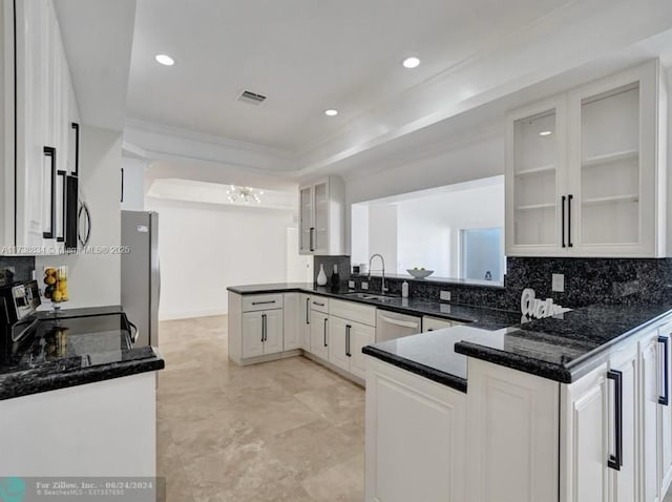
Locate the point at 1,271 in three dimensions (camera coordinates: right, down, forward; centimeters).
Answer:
(-170, 10, 175)

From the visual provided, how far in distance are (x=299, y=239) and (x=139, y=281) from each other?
2366 mm

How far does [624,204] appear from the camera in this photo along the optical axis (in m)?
2.00

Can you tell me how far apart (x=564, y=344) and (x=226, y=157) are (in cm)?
416

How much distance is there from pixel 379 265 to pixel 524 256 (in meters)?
3.30

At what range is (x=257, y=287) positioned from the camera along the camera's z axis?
178 inches

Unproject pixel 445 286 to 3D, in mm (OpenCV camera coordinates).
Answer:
(1075, 345, 3379)

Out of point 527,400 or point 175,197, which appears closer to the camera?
point 527,400

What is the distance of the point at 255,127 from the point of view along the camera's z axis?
12.9 ft

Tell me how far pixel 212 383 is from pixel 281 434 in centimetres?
131

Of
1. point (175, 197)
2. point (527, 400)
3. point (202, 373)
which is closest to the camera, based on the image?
point (527, 400)

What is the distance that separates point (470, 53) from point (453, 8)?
1.71 feet

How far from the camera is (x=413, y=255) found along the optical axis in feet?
23.0

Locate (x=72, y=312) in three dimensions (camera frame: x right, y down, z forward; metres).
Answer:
(-1.89, 0.44, 2.48)

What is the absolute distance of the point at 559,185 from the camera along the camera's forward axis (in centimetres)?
217

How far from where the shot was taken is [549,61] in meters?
2.09

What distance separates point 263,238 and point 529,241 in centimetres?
664

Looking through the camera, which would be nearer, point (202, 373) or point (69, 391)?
point (69, 391)

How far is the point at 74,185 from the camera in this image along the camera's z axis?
5.75 feet

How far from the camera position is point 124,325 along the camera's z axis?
6.95 ft

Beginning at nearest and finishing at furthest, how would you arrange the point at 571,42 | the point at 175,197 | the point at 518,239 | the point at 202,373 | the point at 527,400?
1. the point at 527,400
2. the point at 571,42
3. the point at 518,239
4. the point at 202,373
5. the point at 175,197

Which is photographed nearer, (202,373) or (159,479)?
(159,479)

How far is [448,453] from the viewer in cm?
125
